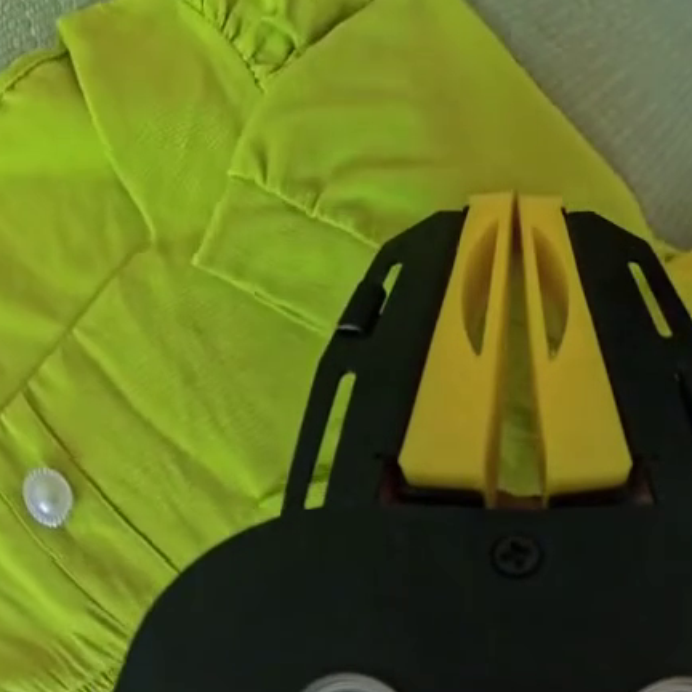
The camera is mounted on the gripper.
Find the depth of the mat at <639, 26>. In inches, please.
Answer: 8.2 inches
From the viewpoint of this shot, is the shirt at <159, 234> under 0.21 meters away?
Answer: Yes
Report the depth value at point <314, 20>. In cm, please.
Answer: 15.5 centimeters
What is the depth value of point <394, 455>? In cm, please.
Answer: 7.4 centimeters
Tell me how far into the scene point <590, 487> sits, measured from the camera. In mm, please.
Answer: 61 millimeters
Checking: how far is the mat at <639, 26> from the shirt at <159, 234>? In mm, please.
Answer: 326 millimeters
